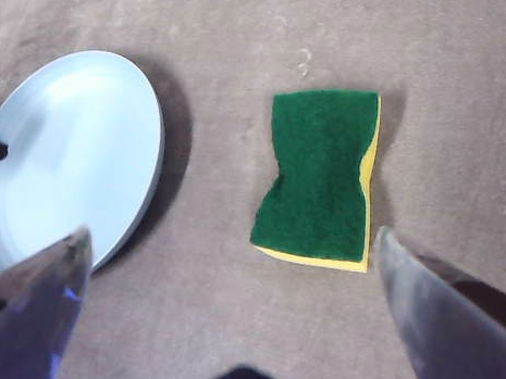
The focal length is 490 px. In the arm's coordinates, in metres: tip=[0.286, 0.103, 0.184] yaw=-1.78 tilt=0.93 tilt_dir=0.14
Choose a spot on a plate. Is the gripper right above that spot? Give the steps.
Plate: at (81, 129)
Spot straight below the gripper: (361, 325)
Offset right in the image ≈ -0.215 m
Offset up in the image ≈ 0.166 m
Image right, in the arm's axes = (cos(yaw), sin(yaw)) = (cos(-1.78), sin(-1.78)) = (-0.208, -0.978)
Image up, in the arm's axes = (-sin(yaw), cos(yaw)) = (0.978, -0.208)
Move = offset right * image right + offset up * image up = -0.215 * (-0.208, -0.978) + 0.166 * (0.978, -0.208) = (0.207, 0.176) m
New position = tip + move = (0.286, 0.103) + (0.207, 0.176) = (0.493, 0.279) m
Length of the move = sqrt(0.207^2 + 0.176^2) = 0.272 m
Lined up (within 0.02 m)? 0.272 >= 0.02, so no
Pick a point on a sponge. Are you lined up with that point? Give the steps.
Sponge: at (312, 216)
Spot straight below the gripper: (361, 325)
Offset right in the image ≈ -0.012 m
Offset up in the image ≈ 0.054 m
Image right, in the arm's axes = (cos(yaw), sin(yaw)) = (cos(-1.78), sin(-1.78)) = (-0.208, -0.978)
Image up, in the arm's axes = (-sin(yaw), cos(yaw)) = (0.978, -0.208)
Move = offset right * image right + offset up * image up = -0.012 * (-0.208, -0.978) + 0.054 * (0.978, -0.208) = (0.055, 0.001) m
New position = tip + move = (0.286, 0.103) + (0.055, 0.001) = (0.341, 0.104) m
Length of the move = sqrt(0.055^2 + 0.001^2) = 0.055 m
Lined up (within 0.02 m)? 0.055 >= 0.02, so no
